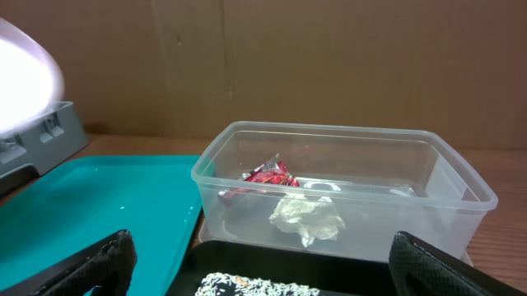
Sideways move to line up with the tissue, please. No need to be exact. -> Maybe 5cm to the right.
How far ahead, along the approach direction, is the tissue from the gripper fingers? No need to be exact. -> 17cm forward.
